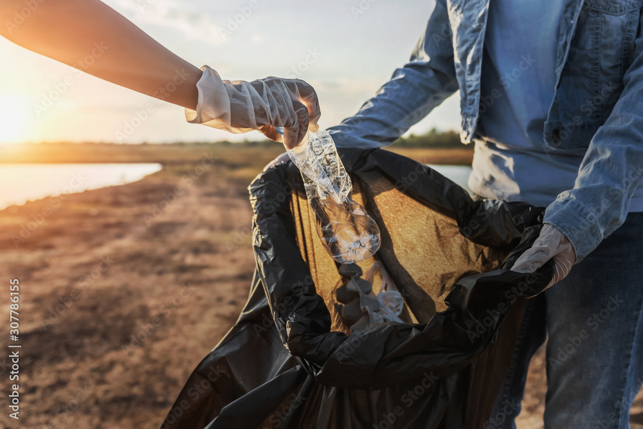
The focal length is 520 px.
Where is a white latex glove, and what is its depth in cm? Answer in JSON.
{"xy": [257, 107], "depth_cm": 64.5}
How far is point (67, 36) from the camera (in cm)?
55.6
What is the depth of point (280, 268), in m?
0.69
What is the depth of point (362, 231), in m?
0.83
